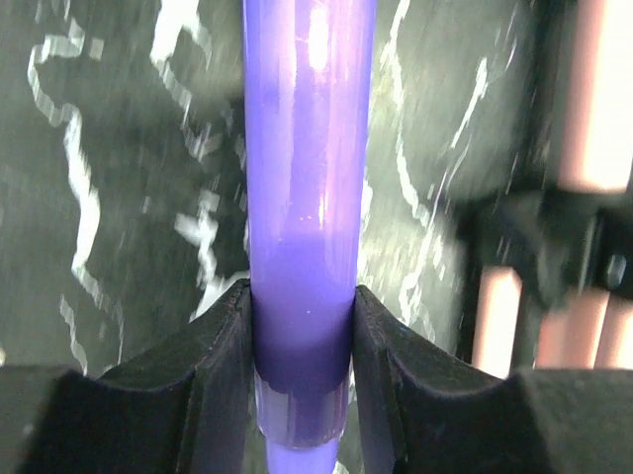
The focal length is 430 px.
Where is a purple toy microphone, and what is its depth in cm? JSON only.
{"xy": [307, 35], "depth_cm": 9.5}
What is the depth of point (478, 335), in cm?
15.5
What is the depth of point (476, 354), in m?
0.157
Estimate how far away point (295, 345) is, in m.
0.121
